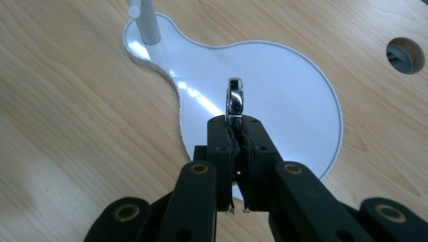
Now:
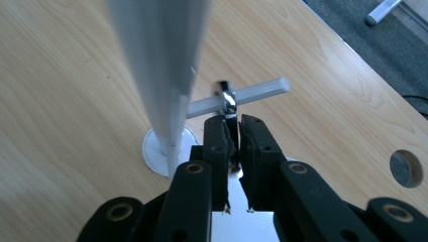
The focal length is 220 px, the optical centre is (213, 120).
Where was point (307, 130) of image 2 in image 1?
[294, 22]
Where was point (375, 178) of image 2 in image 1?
[369, 66]
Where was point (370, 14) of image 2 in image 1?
out of view
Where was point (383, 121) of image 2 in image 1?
[378, 10]
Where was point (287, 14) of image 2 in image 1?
out of view
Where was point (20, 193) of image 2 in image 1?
[12, 85]
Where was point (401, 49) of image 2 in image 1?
out of view
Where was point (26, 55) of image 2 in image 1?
out of view
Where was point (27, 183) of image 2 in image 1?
[18, 76]
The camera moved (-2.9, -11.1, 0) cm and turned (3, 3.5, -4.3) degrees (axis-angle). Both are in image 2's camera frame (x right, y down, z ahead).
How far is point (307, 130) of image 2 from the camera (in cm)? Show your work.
Same point in image 1: (294, 22)
Lens distortion: small
Without the rotation = (294, 22) rotated by (-3, -3.5, 4.3) degrees = (284, 43)
Parallax in y = 43 - 130 = -87 px
Pixels from centre = 43 - 120 = -77 px
Depth = (focal length * move down - pixels from centre * move ahead) / parallax = (220 * (-11.1) - (-77) * 0) / (-87) = (-2442 - 0) / (-87) = -2442 / (-87) = 28.1 cm
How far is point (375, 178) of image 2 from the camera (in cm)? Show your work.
Same point in image 1: (369, 66)
Lens distortion: small
Without the rotation = (369, 66) rotated by (-3, -3.5, 4.3) degrees = (351, 91)
Parallax in y = 91 - 178 = -87 px
Pixels from centre = 91 - 120 = -29 px
Depth = (focal length * move down - pixels from centre * move ahead) / parallax = (220 * (-11.1) - (-29) * 0) / (-87) = (-2442 - 0) / (-87) = -2442 / (-87) = 28.1 cm
